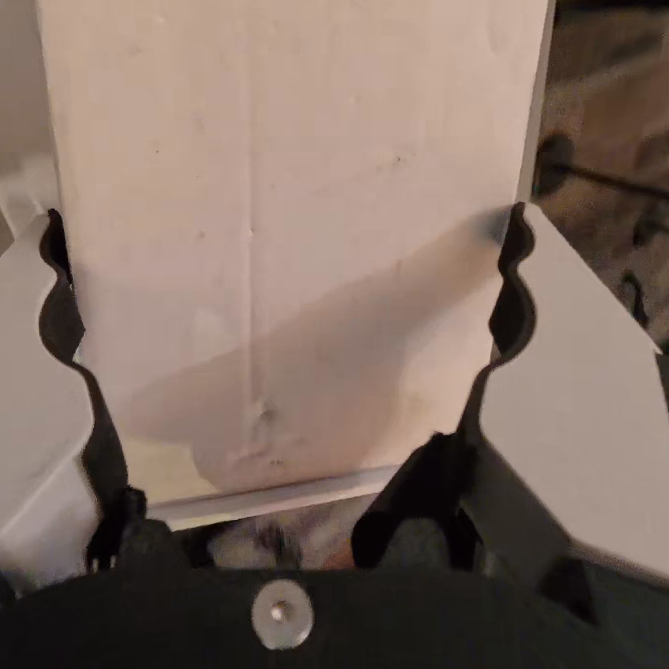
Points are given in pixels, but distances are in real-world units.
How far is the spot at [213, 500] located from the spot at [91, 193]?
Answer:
About 3.4 inches, straight-line.
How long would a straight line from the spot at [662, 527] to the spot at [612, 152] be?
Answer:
About 100.3 inches.
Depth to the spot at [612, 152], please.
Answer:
87.1 inches or so.
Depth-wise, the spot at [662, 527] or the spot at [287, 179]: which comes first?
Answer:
The closer one is the spot at [662, 527].
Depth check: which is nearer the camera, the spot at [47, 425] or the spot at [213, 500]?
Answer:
That would be the spot at [47, 425].
